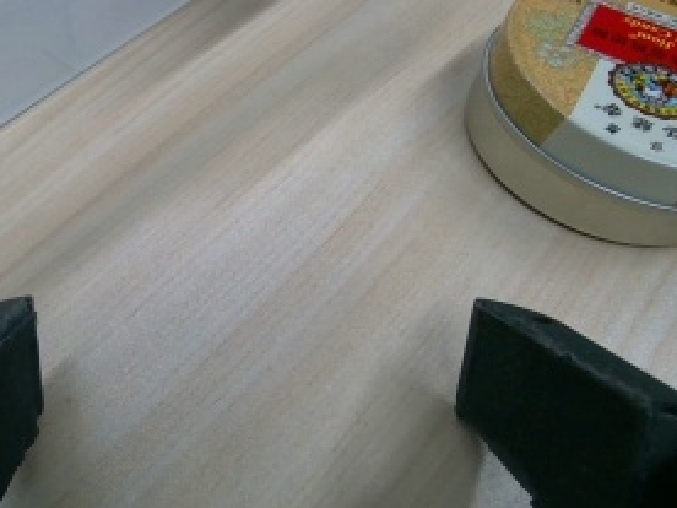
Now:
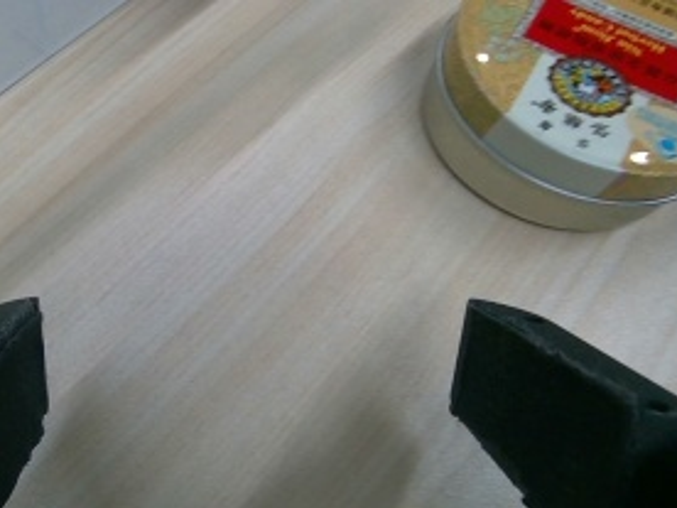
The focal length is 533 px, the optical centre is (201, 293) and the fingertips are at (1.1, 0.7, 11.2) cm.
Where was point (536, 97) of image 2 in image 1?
[599, 101]
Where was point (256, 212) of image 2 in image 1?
[296, 227]
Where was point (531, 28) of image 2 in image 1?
[583, 35]
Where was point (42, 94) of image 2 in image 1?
[70, 109]
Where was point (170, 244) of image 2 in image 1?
[205, 258]
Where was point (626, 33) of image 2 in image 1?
out of view
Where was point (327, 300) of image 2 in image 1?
[378, 319]
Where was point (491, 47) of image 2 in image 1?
[544, 53]
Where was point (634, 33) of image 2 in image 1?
out of view
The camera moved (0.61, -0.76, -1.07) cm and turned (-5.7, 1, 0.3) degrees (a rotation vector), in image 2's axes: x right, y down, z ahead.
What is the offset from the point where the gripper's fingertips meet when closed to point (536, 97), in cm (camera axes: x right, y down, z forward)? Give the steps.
Match in image 1: (599, 101)
Lens distortion: small
Without the rotation = (599, 101) rotated by (5.7, -1, -0.3) degrees = (600, 39)
Parallax in x = 600 − 536 = 64 px
Pixels from centre = 600 − 201 = 399 px
Depth = (focal length × move right − pixels from centre × move ahead) / parallax = (533 × 0.61 − 399 × (-1.07)) / 64 = (325.13 − (-426.93)) / 64 = 752.06 / 64 = 11.8 cm
Right of the camera = (x − centre x) × depth / focal length = (536 − 201) × 11.8 / 533 = 7.4 cm
Down from the camera = (y − centre y) × depth / focal length = (97 − 293) × 11.8 / 533 = -4.3 cm
Offset = (right, down, depth) − fingertips = (7.4, -4.3, 11.8) − (1.1, 0.7, 11.2) = (6.3, -5.0, 0.6) cm
Between the fingers? no
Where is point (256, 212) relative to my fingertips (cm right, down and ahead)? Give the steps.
Match in image 1: (296, 227)
Lens distortion: small
Without the rotation = (296, 227) rotated by (5.7, -1, -0.3) degrees = (288, 172)
Parallax in y = 172 − 212 = -40 px
Pixels from centre = 172 − 293 = -121 px
Depth = (focal length × move down − pixels from centre × move ahead) / parallax = (533 × (-0.76) − (-121) × (-1.07)) / (-40) = (-405.08 − 129.47) / (-40) = -534.55 / (-40) = 13.4 cm
Right of the camera = (x − centre x) × depth / focal length = (256 − 201) × 13.4 / 533 = 1.4 cm
Down from the camera = (y − centre y) × depth / focal length = (212 − 293) × 13.4 / 533 = -2.0 cm
Offset = (right, down, depth) − fingertips = (1.4, -2.0, 13.4) − (1.1, 0.7, 11.2) = (0.3, -2.7, 2.2) cm
Between the fingers? no
